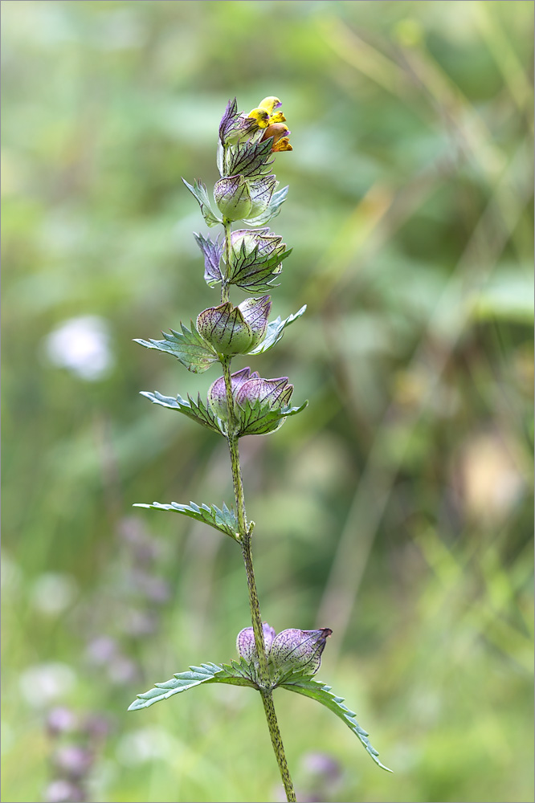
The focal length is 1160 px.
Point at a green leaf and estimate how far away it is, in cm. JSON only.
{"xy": [197, 678], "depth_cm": 28.3}
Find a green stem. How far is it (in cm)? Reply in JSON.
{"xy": [248, 560], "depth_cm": 27.7}
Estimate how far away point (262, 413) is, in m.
0.293
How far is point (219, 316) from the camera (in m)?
0.287
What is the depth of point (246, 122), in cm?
28.9
